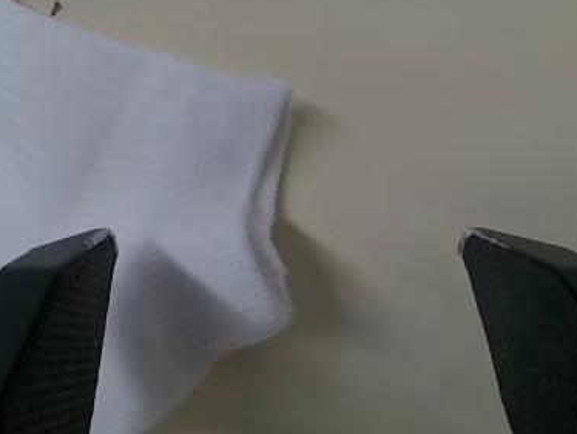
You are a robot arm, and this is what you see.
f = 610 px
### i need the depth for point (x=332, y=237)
approximately 126 millimeters

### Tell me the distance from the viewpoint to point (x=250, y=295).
approximately 121 millimeters

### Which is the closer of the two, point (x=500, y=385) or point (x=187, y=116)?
point (x=500, y=385)

